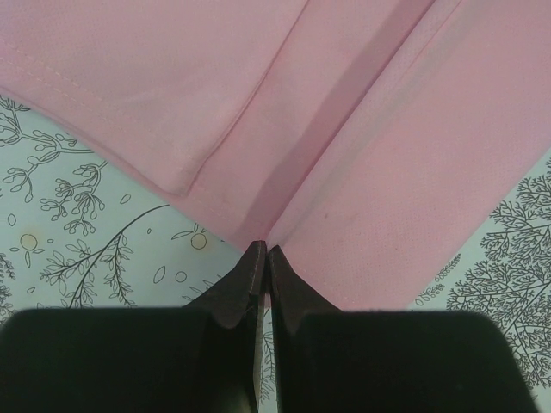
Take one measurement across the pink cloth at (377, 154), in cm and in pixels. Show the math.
Actual span ≈ 20.6 cm
Endpoints: (102, 154), (541, 154)
Span in the image = 541 − 102 = 439 px
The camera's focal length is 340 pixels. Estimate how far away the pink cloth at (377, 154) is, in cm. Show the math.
Distance = focal length × actual span / span in the image = 340 × 20.6 / 439 = 16.0 cm
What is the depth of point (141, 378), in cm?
3.0
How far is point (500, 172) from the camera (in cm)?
15.7
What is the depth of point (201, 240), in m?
0.171
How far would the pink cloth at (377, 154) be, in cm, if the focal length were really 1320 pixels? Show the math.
Distance = focal length × actual span / span in the image = 1320 × 20.6 / 439 = 61.9 cm
